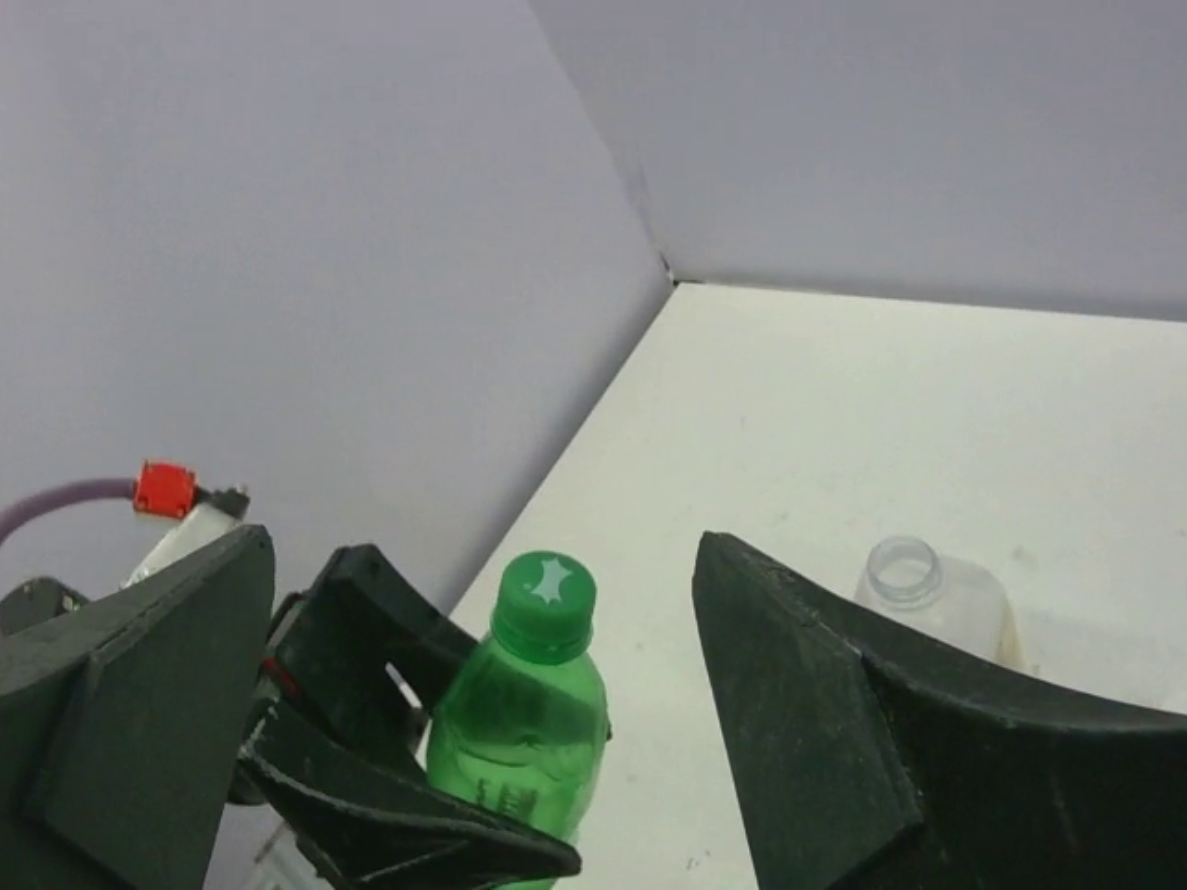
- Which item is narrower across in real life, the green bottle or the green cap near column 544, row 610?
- the green cap
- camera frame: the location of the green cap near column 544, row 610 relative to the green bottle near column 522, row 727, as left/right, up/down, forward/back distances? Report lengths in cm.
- right by 0.6 centimeters, then up by 4.1 centimeters, then back by 1.9 centimeters
